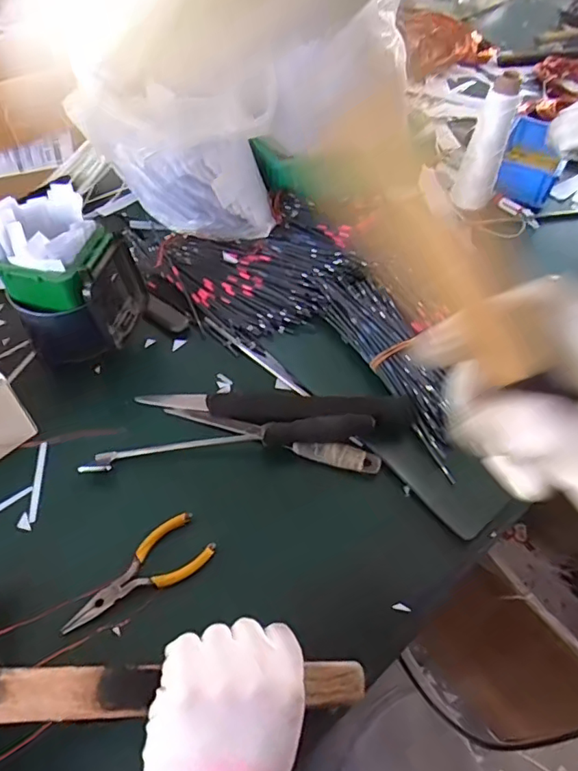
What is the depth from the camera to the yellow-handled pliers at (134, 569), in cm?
43.2
